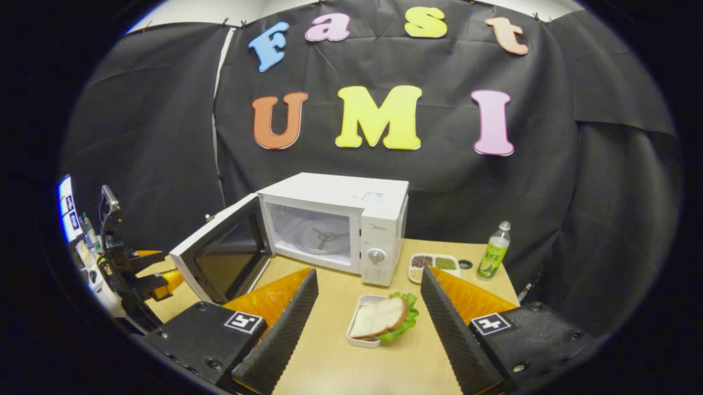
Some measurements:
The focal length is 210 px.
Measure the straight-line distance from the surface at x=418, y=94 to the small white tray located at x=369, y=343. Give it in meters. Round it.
0.92 m.

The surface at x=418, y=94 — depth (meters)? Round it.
0.71 m.

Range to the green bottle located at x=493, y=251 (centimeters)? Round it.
44 cm.

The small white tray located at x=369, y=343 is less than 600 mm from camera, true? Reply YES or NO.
YES.

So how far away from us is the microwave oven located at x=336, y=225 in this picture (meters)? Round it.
0.63 m.

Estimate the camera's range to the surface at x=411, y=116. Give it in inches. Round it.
29 in.

